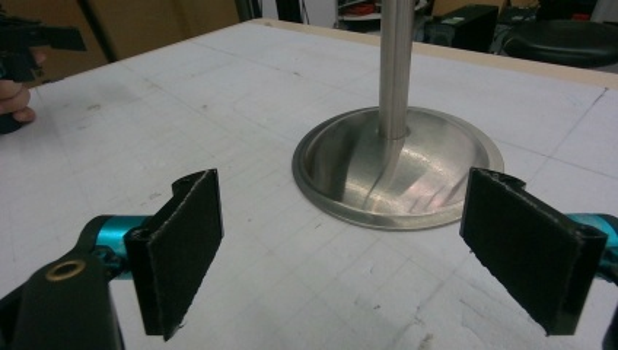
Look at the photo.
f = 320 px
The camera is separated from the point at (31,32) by 0.336 meters.
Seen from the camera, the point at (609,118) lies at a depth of 0.239 meters.
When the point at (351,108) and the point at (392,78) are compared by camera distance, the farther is the point at (351,108).
